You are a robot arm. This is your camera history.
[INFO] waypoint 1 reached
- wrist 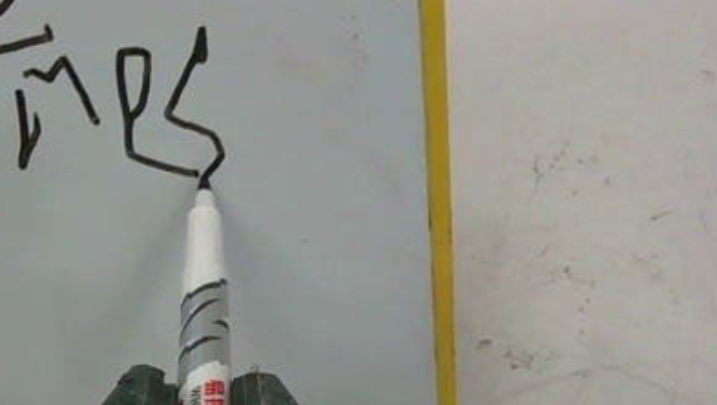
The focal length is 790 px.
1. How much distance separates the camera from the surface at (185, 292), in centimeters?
15.8 centimeters
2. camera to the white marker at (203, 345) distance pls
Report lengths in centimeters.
14.1 centimeters
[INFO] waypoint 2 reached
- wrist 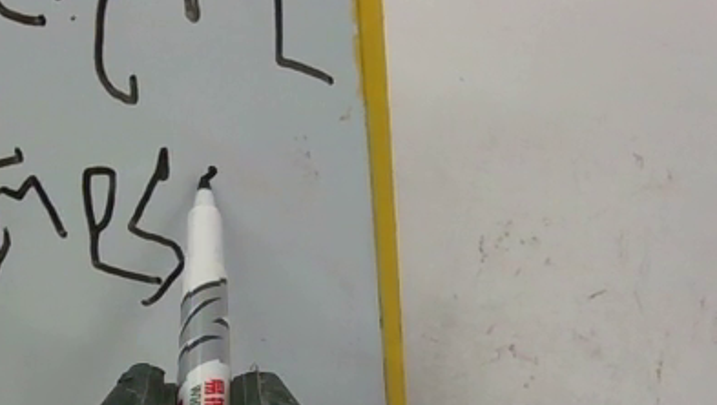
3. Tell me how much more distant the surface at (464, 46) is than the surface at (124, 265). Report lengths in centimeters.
25.9 centimeters
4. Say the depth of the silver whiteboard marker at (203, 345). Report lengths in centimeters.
14.1 centimeters
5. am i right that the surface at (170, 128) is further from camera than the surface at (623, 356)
no
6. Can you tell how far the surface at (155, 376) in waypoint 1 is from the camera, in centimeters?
12.6 centimeters
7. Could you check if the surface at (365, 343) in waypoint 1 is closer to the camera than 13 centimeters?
no
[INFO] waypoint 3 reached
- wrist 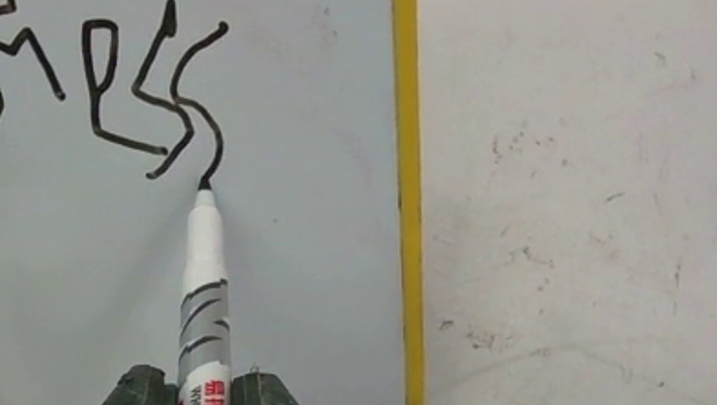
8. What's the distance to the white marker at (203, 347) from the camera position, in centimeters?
14.1 centimeters
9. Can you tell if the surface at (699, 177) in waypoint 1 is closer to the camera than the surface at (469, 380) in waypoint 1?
no
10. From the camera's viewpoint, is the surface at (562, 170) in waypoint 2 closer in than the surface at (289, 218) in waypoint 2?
no
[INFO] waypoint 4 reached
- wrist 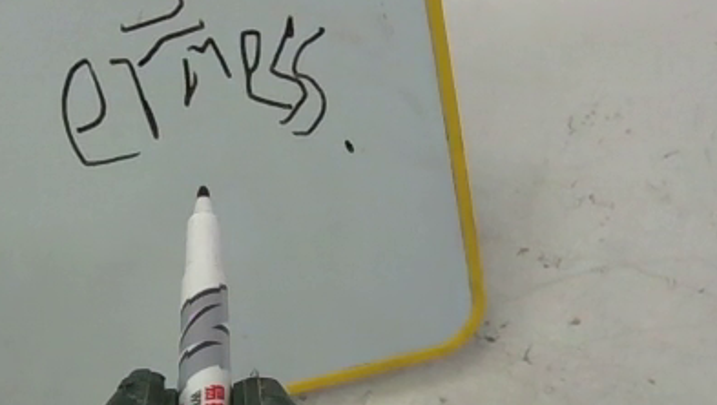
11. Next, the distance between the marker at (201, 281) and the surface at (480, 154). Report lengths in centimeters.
32.3 centimeters
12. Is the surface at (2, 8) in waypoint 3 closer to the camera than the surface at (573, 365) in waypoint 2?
yes
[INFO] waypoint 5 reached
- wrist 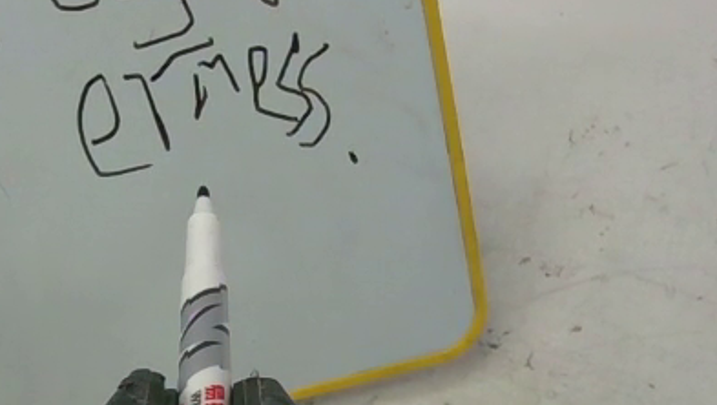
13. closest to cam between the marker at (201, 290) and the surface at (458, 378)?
the marker at (201, 290)
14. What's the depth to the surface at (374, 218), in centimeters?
35.4 centimeters
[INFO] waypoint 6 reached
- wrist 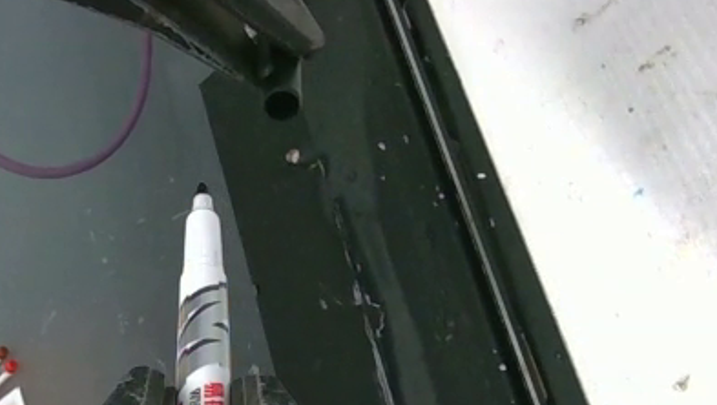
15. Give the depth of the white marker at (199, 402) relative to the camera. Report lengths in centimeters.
12.9 centimeters
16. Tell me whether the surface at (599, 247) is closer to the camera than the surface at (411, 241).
yes
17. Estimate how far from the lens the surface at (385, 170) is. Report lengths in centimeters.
42.0 centimeters
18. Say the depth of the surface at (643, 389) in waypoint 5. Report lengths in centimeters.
38.8 centimeters
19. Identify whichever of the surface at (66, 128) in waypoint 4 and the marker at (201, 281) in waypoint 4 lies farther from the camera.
the surface at (66, 128) in waypoint 4
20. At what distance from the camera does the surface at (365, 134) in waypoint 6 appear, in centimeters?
43.1 centimeters
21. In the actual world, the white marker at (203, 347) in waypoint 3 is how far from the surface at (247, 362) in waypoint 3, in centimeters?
8.0 centimeters
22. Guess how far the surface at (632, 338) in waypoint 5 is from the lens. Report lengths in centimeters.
40.4 centimeters
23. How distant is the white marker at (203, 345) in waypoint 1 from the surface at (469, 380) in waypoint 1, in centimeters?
18.3 centimeters
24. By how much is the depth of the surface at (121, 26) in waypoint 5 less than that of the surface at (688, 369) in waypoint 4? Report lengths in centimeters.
7.3 centimeters
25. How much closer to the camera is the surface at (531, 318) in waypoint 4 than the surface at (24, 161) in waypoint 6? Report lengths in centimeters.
24.6 centimeters
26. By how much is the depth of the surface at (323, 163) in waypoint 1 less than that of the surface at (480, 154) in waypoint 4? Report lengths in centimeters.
26.1 centimeters
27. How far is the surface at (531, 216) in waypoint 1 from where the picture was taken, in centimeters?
34.9 centimeters
